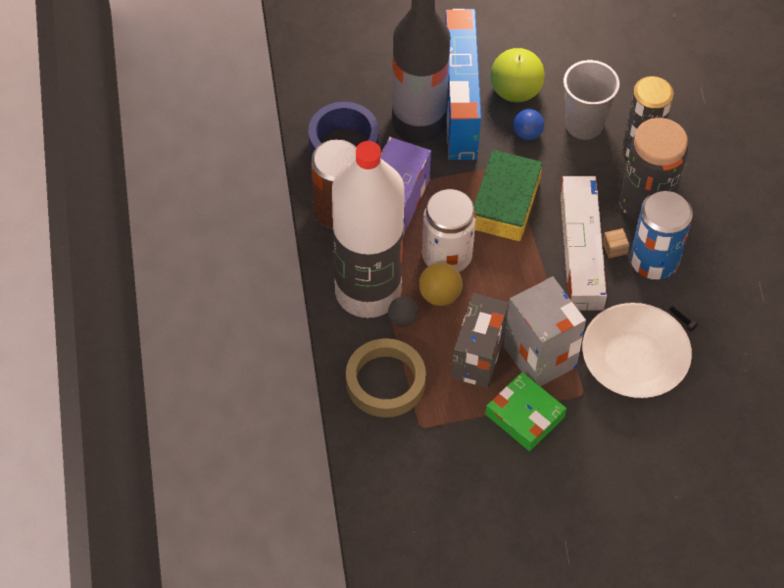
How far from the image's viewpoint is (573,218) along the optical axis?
2412 mm

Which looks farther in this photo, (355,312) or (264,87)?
(264,87)

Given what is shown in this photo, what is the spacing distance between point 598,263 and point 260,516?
816mm

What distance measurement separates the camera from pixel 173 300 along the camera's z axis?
3.11 m

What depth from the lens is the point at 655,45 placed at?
2.62m

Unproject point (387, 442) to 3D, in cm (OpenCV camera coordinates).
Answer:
(-0.6, 18.8, 227.7)

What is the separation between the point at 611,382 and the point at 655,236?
19.7cm

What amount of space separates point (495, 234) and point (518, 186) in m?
0.07

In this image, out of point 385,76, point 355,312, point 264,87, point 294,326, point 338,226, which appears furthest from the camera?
point 264,87

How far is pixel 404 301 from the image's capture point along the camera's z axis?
2.34 metres

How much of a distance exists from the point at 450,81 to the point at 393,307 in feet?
1.11

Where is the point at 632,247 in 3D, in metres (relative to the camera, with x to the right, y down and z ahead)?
(0.320, -0.062, 2.401)

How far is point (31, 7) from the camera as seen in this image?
344.4 centimetres

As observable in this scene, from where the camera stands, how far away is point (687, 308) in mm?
2385

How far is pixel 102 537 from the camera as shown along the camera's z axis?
6.213 feet

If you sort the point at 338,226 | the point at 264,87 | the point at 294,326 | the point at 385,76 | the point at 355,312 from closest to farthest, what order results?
the point at 338,226 < the point at 355,312 < the point at 385,76 < the point at 294,326 < the point at 264,87

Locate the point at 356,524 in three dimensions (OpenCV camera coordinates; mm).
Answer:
(-44, 284, 2218)

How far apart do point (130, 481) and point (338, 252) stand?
0.44 metres

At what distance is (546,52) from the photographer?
260.8 cm

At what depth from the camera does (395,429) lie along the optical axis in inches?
90.02

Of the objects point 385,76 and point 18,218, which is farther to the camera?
point 18,218

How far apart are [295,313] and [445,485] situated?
0.91 metres
